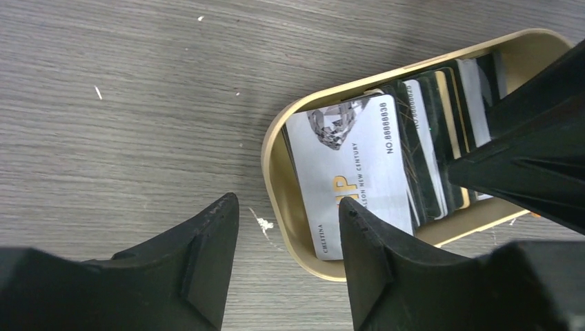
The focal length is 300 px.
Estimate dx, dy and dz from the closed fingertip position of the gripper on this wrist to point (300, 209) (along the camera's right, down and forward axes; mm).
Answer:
(7, 6, 21)

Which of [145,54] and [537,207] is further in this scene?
[145,54]

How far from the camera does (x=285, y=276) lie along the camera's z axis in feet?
0.658

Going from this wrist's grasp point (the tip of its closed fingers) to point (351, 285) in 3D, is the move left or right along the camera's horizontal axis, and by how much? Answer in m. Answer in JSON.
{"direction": "right", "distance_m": 0.026}

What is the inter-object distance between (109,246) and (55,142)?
6.6cm

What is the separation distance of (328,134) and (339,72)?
56 mm

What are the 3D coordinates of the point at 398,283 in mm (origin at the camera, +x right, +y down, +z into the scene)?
(24, 26, 67)

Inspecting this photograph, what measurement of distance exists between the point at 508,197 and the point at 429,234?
0.153ft

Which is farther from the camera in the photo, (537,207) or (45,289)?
(537,207)

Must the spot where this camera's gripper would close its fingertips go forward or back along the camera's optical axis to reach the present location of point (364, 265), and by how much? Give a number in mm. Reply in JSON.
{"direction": "back", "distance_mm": 53}

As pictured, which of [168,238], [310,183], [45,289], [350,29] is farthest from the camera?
[350,29]

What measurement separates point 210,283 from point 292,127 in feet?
0.277

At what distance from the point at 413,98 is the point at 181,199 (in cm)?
14.7

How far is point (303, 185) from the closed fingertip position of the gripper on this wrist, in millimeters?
16

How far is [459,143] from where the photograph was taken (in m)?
0.173

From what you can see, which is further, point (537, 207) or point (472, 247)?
point (472, 247)

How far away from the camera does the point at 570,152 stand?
0.114m

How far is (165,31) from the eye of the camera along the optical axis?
0.537ft

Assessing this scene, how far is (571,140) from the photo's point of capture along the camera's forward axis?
110 mm

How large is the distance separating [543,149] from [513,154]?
0.011 meters

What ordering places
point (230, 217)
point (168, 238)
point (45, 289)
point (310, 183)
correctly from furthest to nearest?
point (310, 183) → point (230, 217) → point (168, 238) → point (45, 289)

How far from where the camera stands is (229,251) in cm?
12.9

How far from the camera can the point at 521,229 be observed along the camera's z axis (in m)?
0.229

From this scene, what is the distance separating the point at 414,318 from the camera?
0.202ft

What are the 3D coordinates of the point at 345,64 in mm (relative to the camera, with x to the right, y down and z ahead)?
(33, -64, 184)

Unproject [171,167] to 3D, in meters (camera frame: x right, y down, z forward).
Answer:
(-0.072, 0.000, 0.176)

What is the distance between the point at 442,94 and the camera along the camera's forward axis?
0.167 metres
